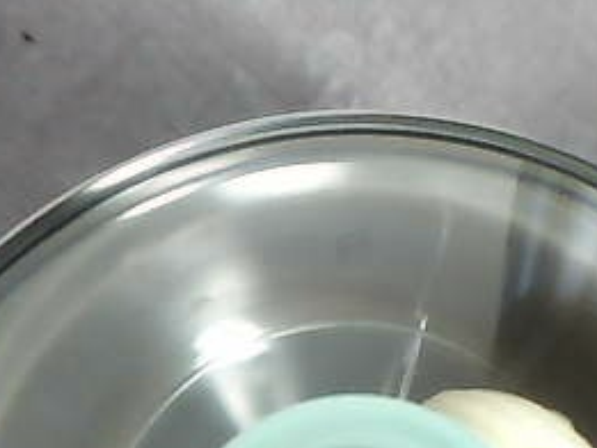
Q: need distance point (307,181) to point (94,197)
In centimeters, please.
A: 3.6
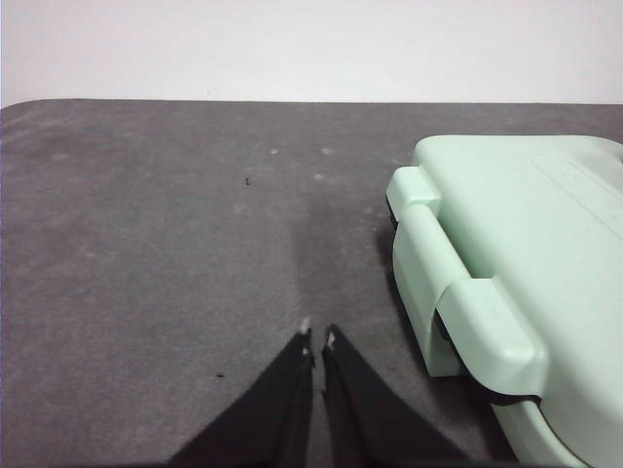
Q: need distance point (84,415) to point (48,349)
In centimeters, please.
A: 5.9
